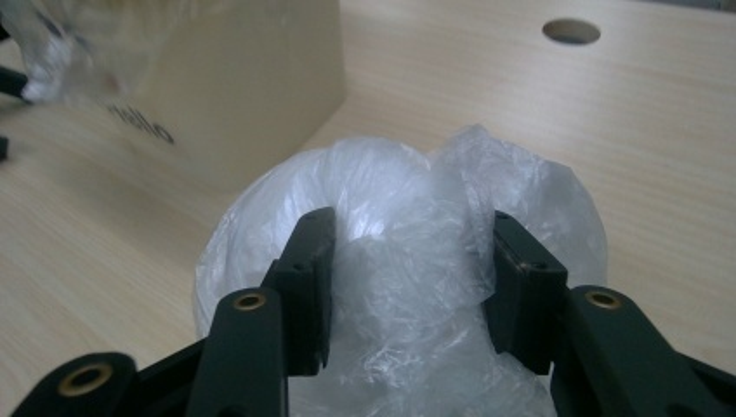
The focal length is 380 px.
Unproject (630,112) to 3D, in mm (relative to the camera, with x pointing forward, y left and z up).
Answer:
(275, -193, 71)

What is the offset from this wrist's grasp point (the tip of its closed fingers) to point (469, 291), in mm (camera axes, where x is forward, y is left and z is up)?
(-21, -16, -13)

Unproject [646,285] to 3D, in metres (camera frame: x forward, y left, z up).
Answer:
(0.194, -0.145, -0.040)

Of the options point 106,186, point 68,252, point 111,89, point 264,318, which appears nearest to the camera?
point 264,318

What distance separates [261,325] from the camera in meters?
0.06

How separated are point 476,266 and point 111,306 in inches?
8.34

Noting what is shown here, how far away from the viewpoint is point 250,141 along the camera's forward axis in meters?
0.23

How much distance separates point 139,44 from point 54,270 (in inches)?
6.20

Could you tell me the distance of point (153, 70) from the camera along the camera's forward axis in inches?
6.80

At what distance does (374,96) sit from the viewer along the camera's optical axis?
12.12 inches

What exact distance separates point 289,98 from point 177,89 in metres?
0.07

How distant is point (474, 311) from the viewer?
91 millimetres

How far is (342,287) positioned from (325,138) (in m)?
0.20

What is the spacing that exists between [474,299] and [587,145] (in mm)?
219

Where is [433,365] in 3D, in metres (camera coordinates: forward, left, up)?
(0.090, -0.016, -0.038)

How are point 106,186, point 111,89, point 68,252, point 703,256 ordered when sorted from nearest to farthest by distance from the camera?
point 111,89 < point 703,256 < point 68,252 < point 106,186

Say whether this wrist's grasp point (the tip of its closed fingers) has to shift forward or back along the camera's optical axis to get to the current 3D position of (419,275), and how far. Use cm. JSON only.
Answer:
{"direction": "back", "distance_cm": 1.8}

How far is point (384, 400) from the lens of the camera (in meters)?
0.09

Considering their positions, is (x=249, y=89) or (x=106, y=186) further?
(x=106, y=186)

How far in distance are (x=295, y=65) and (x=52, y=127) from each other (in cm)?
23.9

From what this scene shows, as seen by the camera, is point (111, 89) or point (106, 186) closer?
point (111, 89)

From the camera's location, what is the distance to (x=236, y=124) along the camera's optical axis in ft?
0.72

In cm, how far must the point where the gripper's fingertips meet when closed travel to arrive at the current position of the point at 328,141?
17.9

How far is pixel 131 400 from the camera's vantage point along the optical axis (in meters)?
0.05

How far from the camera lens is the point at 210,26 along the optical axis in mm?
175

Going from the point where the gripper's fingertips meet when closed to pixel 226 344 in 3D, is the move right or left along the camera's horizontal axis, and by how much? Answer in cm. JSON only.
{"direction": "left", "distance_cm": 3.0}

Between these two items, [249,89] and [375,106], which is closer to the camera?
[249,89]
